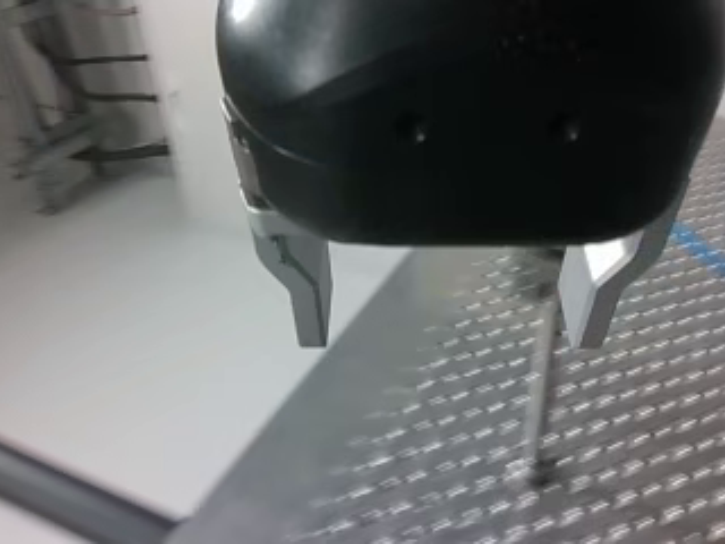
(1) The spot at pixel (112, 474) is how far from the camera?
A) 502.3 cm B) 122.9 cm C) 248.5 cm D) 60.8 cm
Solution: B)
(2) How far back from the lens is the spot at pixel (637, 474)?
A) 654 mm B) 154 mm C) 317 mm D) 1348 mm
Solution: C)
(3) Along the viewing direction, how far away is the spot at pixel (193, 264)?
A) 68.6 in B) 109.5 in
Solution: A)
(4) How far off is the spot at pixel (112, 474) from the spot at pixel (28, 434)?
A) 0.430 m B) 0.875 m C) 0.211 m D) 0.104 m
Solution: C)
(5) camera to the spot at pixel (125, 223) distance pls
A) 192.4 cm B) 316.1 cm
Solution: A)
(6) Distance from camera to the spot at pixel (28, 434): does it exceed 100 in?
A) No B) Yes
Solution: A)
